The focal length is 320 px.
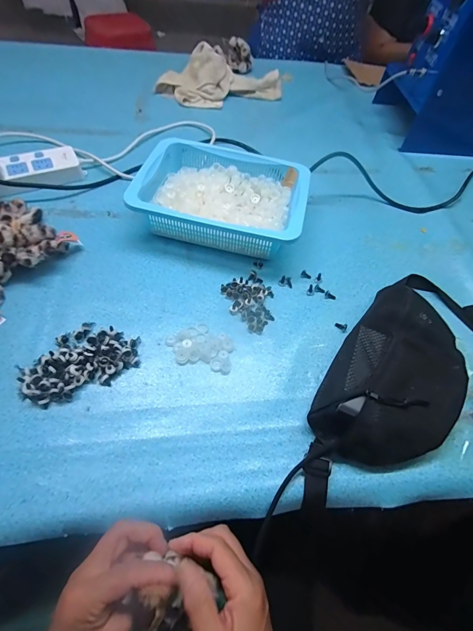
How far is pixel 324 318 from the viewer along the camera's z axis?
1.625 feet

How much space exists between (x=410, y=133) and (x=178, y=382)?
752 millimetres

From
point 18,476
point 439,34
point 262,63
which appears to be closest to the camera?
point 18,476

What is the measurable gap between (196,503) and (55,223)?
49.3cm

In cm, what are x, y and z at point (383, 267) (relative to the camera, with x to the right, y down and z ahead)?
(25.6, -8.4, 56.4)

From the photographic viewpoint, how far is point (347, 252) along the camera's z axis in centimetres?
57.6

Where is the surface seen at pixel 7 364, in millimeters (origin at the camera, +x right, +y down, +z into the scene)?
(-292, 63, 412)

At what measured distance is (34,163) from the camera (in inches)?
23.21

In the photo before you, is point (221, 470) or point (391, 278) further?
point (391, 278)

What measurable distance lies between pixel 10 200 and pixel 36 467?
433 millimetres

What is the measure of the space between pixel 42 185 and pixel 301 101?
27.06 inches

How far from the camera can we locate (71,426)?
1.246 ft

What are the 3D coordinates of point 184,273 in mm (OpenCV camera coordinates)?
(-84, -67, 525)

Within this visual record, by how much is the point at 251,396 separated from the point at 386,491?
19.0cm

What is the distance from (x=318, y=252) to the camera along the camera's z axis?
56.5 centimetres

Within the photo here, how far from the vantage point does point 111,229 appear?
0.568 m

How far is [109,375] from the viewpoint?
413 millimetres

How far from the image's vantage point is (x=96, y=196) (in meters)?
0.598

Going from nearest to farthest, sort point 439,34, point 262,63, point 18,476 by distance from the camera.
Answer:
point 18,476
point 439,34
point 262,63

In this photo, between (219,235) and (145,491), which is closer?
(145,491)

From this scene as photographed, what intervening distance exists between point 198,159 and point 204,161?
19 mm

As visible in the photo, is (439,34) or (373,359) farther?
(439,34)

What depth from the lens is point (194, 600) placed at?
25.4 centimetres
